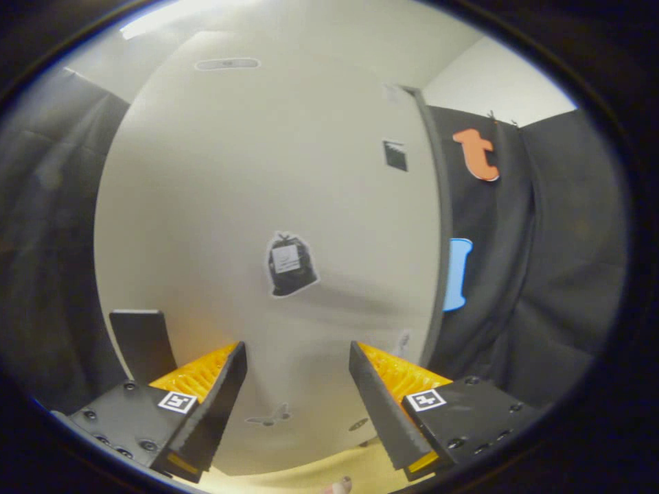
What's the camera depth reading for the spot at (467, 241)? Roughly is fine.
Answer:
754 mm
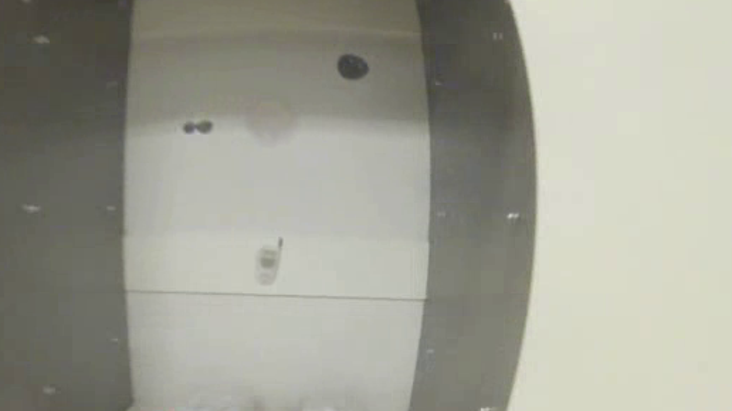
What's the camera depth reading for the spot at (246, 243)? Roughly is fine.
Answer:
510 mm
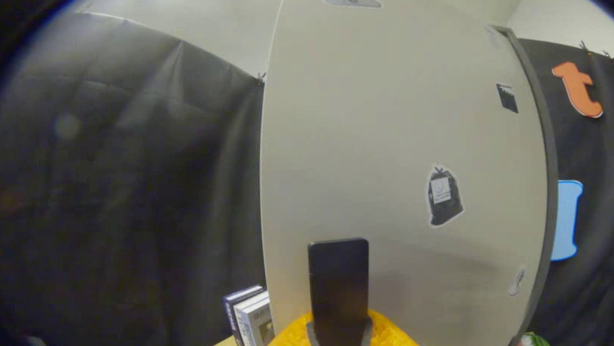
What's the camera depth reading for the spot at (197, 83)? Roughly is fine.
Answer:
844 mm
